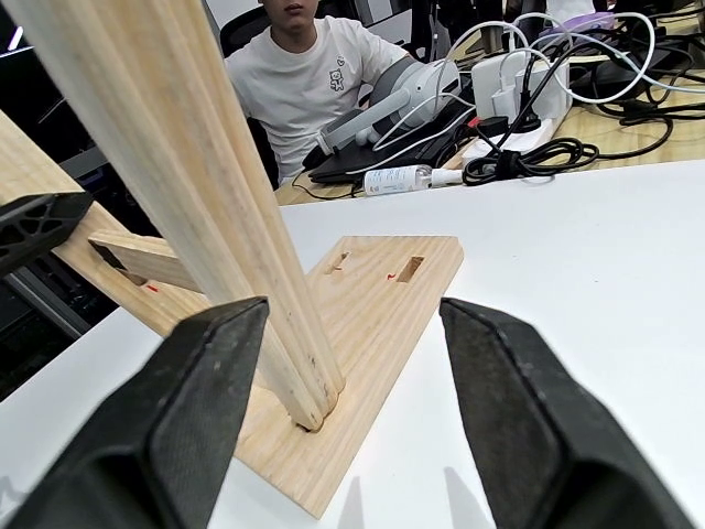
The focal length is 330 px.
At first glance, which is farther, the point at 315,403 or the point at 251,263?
the point at 315,403

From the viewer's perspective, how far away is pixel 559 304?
0.239 m

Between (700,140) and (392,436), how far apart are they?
44.2cm

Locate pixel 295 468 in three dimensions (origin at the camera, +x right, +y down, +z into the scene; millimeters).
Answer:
(-31, 103, 186)

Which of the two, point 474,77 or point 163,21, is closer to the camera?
point 163,21

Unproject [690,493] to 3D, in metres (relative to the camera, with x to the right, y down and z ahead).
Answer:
(0.146, 0.090, 0.139)

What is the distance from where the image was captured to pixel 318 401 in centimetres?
19.0

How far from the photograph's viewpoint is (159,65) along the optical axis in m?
0.089

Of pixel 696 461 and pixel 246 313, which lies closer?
pixel 246 313

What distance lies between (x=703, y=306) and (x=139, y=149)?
29.7 centimetres

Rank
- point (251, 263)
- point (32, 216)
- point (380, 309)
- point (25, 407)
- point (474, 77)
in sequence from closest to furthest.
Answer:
point (251, 263), point (32, 216), point (380, 309), point (25, 407), point (474, 77)

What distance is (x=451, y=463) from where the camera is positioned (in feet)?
0.602

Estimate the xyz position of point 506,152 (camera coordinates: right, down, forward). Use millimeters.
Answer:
(187, -159, 405)

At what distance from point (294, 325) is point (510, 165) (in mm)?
362

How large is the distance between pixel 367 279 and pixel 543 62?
39.4 cm

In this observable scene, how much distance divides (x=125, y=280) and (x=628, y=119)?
576 millimetres

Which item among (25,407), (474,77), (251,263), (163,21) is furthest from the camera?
(474,77)

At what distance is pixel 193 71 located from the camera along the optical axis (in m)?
0.095

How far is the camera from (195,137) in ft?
0.333

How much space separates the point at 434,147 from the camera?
1.788 ft

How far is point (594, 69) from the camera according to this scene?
0.519 metres

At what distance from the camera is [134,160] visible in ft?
0.320

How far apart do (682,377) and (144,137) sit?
0.263 metres
